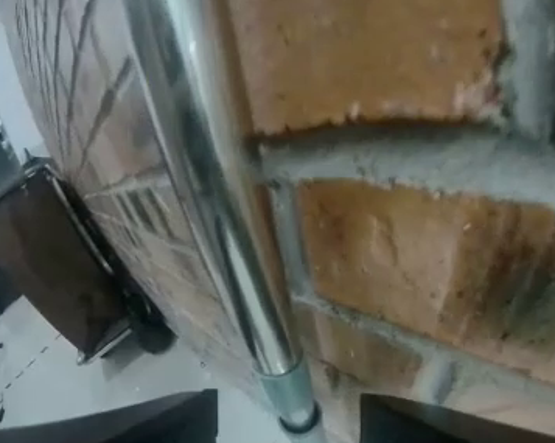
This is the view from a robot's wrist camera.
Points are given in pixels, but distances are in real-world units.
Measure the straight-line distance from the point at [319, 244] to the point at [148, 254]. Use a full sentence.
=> The actual distance between the point at [319, 244] and the point at [148, 254] is close to 346 mm.
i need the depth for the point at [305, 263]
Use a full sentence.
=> The depth of the point at [305, 263] is 91 mm.
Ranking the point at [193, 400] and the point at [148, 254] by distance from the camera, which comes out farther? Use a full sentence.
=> Ranking the point at [193, 400] and the point at [148, 254] by depth, the farther comes out as the point at [148, 254].
